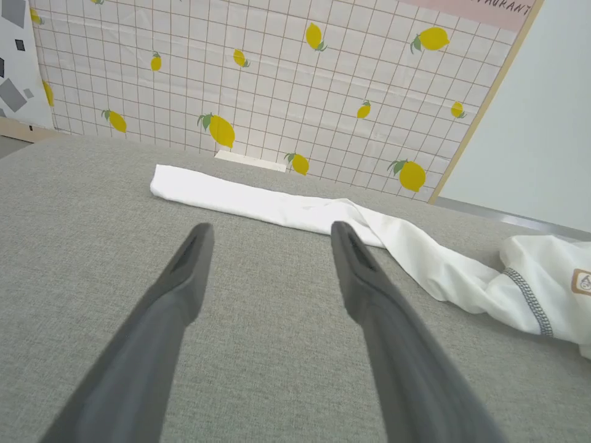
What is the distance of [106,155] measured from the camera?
363 millimetres

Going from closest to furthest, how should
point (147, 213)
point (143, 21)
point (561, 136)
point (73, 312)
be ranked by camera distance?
point (73, 312), point (147, 213), point (143, 21), point (561, 136)

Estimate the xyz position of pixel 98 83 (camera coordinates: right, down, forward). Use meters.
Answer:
(-0.594, -0.419, 0.828)

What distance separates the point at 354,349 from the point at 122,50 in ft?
3.132

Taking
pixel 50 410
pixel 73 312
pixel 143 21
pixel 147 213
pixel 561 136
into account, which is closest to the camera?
pixel 50 410

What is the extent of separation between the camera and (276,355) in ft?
0.639

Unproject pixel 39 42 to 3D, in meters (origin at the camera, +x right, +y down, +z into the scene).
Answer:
(-0.748, -0.525, 0.762)

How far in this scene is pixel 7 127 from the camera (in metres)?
0.920

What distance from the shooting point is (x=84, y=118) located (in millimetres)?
895

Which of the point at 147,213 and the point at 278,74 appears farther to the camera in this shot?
the point at 278,74

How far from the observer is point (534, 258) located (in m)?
0.276

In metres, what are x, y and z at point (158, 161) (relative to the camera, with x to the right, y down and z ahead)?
(-0.178, -0.078, 0.372)

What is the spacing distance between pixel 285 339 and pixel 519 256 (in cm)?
21.9

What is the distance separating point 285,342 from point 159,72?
0.875 metres

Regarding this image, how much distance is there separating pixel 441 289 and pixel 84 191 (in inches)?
13.95

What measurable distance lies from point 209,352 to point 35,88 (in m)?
1.129

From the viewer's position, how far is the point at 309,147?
3.010 ft

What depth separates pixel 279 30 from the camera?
0.742 meters

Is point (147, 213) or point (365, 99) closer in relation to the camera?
point (147, 213)

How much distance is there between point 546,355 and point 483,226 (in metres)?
0.203

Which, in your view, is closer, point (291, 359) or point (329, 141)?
point (291, 359)

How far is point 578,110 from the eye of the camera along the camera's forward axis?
1000 mm

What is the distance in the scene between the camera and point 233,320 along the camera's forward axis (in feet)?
0.674
